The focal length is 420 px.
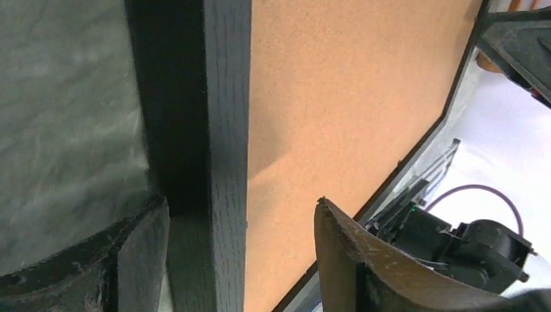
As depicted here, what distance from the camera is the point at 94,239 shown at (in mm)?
100

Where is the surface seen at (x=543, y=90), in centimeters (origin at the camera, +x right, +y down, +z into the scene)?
(19.2, -4.7, 30.7)

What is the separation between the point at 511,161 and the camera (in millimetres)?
744

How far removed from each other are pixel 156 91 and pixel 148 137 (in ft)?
0.07

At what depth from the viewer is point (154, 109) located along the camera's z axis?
130 millimetres

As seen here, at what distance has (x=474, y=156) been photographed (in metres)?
0.78

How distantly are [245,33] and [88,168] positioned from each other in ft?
0.20

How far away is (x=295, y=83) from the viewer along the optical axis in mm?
180

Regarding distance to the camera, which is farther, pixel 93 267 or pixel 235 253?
pixel 235 253

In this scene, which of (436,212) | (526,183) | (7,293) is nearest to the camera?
(7,293)

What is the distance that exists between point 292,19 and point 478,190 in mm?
738

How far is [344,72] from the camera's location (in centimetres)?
21.6

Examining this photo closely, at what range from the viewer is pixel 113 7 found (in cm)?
10.9

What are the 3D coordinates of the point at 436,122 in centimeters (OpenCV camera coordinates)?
(16.5, -3.4, 43.7)

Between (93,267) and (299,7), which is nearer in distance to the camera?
(93,267)

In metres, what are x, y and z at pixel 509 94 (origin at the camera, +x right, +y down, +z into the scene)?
(0.391, -0.103, 0.714)

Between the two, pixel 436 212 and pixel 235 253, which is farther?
pixel 436 212

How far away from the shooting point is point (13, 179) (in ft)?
0.35

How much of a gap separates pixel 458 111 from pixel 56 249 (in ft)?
2.05

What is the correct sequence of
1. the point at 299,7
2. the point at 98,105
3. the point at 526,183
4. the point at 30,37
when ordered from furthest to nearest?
the point at 526,183 → the point at 299,7 → the point at 98,105 → the point at 30,37

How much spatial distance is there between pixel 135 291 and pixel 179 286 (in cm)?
8.6

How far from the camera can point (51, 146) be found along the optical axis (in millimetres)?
112

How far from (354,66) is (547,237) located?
2.280 feet
